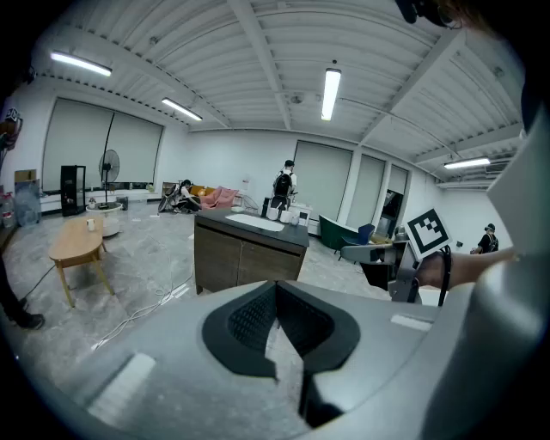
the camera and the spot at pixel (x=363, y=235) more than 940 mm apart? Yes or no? yes
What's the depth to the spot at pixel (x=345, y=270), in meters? Roughly 2.000 m from the viewpoint.
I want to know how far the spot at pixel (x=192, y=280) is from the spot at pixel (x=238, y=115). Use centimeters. roughly 395.3 cm
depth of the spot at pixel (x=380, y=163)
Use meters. Depth: 2.897 m.
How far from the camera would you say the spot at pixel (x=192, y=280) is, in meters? I'd say 1.121 m.
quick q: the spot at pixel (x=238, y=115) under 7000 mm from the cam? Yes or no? yes
